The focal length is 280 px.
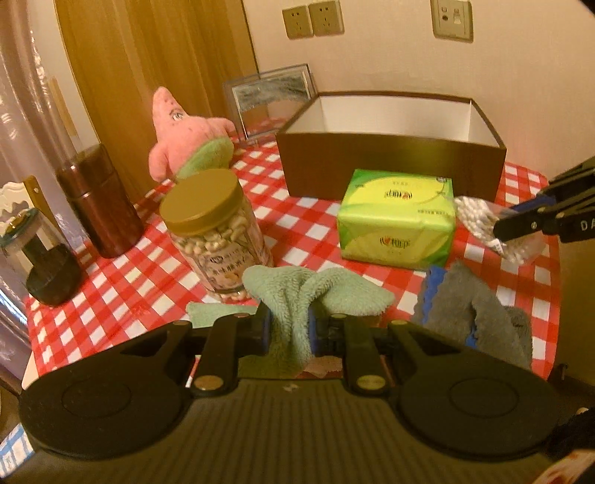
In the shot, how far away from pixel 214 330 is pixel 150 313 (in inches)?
12.28

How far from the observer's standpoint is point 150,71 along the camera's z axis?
0.499 meters

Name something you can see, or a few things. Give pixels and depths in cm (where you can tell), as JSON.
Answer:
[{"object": "open brown box", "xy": [391, 168]}, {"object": "brown canister", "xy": [99, 209], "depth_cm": 39.7}, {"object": "green tissue pack", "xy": [398, 218], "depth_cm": 27.5}, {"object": "pink starfish plush", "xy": [186, 138], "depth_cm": 50.3}, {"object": "light green towel", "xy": [316, 294], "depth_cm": 14.8}, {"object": "dark glass jar", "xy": [41, 268]}]

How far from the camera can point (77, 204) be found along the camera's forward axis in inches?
14.71

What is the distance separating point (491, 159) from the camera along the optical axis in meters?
0.291

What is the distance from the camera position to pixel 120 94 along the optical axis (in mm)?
469

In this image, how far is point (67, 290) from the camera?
14.65 inches

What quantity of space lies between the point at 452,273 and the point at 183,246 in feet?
0.954

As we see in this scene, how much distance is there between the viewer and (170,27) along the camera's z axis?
48.4cm

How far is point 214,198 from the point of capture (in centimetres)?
26.7

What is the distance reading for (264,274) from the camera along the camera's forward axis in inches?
6.10

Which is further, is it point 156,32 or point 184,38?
point 184,38

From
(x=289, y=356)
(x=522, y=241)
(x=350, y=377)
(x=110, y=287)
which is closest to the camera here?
(x=350, y=377)

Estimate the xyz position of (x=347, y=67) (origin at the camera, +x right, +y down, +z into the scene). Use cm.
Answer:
(14.0, -40.6, 57.7)

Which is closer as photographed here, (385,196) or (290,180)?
(385,196)

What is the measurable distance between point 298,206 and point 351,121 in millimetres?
274

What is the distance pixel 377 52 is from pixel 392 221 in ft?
1.526

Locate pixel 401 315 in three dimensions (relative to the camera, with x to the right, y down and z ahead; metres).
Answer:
(0.121, 0.088, 0.278)
